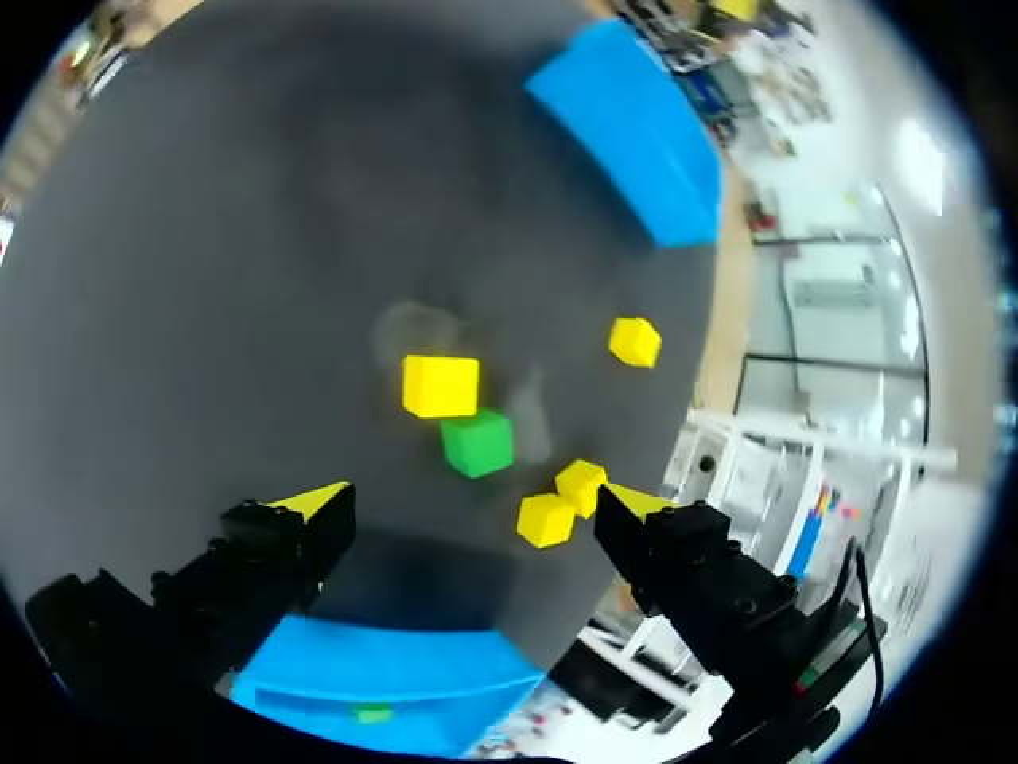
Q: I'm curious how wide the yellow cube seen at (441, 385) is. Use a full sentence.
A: Edge to edge, the yellow cube seen at (441, 385) spans 39 mm.
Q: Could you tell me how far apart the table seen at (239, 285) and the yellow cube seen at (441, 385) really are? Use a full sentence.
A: The yellow cube seen at (441, 385) lies at a distance from the table of about 117 mm.
